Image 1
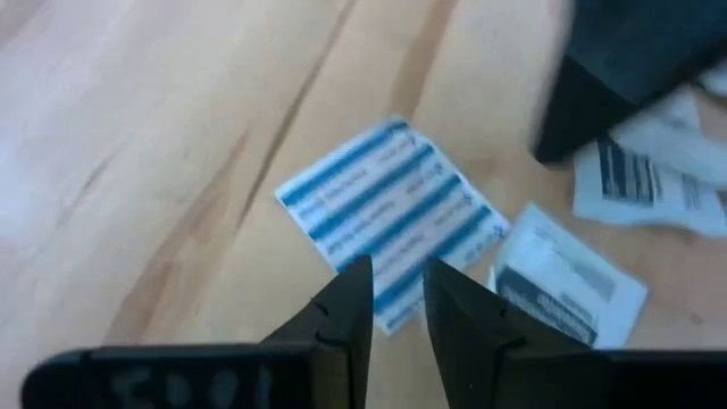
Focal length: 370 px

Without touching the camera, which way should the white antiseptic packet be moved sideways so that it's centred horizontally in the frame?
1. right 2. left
2. left
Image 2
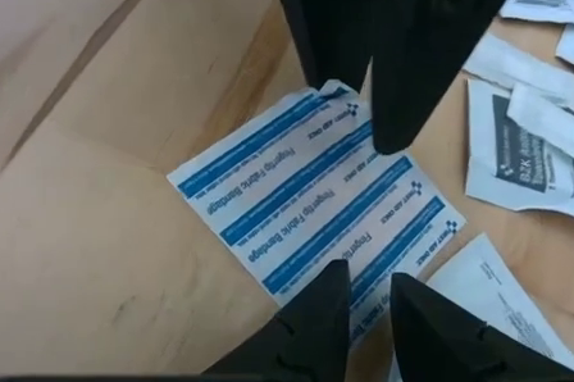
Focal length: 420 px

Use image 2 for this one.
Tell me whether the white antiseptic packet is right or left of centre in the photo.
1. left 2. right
2. right
